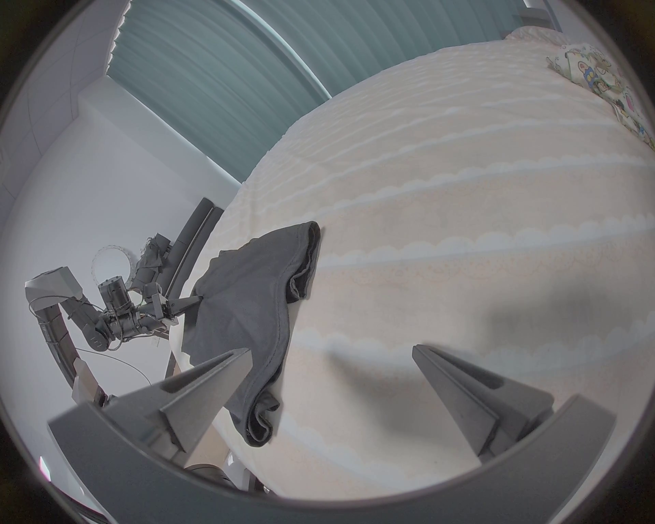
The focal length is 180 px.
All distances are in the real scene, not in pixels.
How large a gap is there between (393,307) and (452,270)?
4.8 centimetres

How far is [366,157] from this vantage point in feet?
0.77

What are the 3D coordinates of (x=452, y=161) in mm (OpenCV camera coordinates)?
(126, -101, 140)

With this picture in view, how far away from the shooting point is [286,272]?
0.18 meters

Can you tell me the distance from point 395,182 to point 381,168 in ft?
0.13

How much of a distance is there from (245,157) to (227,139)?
29.6cm

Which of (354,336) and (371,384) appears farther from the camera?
(354,336)

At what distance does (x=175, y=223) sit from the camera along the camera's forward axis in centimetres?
164.9

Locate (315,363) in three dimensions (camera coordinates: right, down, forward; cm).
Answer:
(-0.9, 8.0, 12.9)

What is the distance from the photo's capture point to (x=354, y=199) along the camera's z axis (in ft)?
0.66

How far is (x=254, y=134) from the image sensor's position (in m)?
1.49

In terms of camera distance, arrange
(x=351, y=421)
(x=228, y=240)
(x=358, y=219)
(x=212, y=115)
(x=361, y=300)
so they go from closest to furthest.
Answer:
(x=351, y=421) < (x=361, y=300) < (x=358, y=219) < (x=228, y=240) < (x=212, y=115)

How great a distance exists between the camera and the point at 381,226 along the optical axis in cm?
15.8

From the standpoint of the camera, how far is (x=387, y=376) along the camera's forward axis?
96 millimetres

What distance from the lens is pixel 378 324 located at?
11.8 centimetres

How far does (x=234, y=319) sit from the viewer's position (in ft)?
0.68

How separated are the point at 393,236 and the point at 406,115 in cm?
26.0

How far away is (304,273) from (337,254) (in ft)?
0.12

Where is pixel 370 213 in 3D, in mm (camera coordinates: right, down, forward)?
(44, -50, 175)

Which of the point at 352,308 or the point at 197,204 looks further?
the point at 197,204

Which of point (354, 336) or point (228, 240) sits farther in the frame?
point (228, 240)

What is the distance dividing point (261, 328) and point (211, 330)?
4.85 inches

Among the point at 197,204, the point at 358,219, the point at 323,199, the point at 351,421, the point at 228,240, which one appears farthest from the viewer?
the point at 197,204
